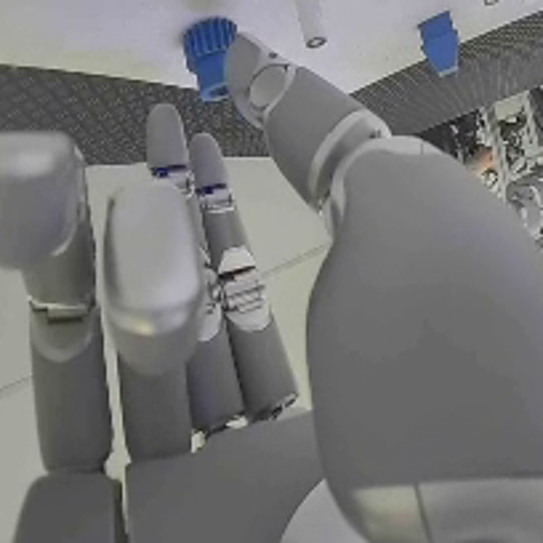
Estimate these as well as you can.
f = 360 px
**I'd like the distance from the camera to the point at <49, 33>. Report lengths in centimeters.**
Depth: 9.1cm.

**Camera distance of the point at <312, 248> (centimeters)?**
Its depth is about 127.4cm.

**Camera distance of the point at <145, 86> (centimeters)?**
Somewhere near 15.9cm.

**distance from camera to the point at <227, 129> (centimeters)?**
I'd say 26.2cm.

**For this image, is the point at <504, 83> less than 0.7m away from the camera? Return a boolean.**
True

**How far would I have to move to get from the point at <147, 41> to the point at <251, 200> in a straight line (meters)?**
It comes to 1.089m.

